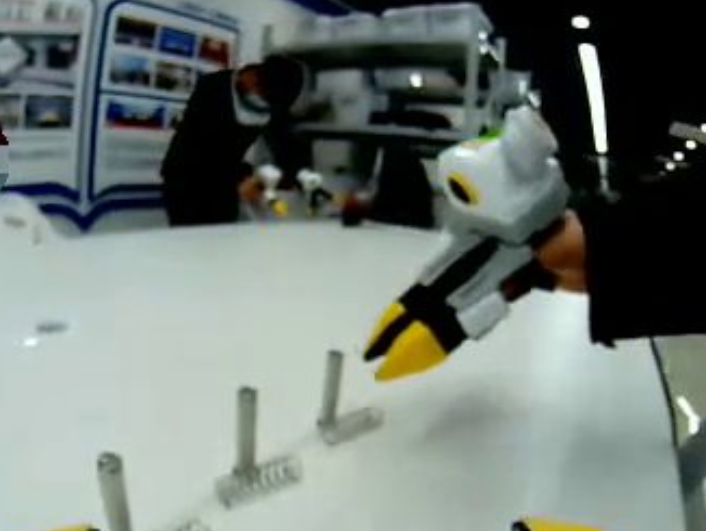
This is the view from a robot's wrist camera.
The spot at pixel 542,441 — depth? Roughly is fine. Say it as you would aloud.
Answer: Thirteen inches
From this vantage point, how far off is the spot at pixel 468,29? Roughly is fine. Say it as you would aloud.
Answer: Eighty-nine inches
For this image, determine the depth of the spot at pixel 512,154. Roughly is fine. Say it as you would aloud.
Answer: Eleven inches
Is the spot at pixel 224,315 more than 10 inches from where the picture was taken?
Answer: Yes
Looking from the camera, how much further away is the spot at pixel 200,3 than the spot at pixel 553,508? Roughly is fine. Say it as you would aloud.
Answer: Eighty-one inches
What's the depth of the spot at pixel 33,239 in this frame? Roughly is fine. Say it as you would aloud.
Answer: Forty-two inches
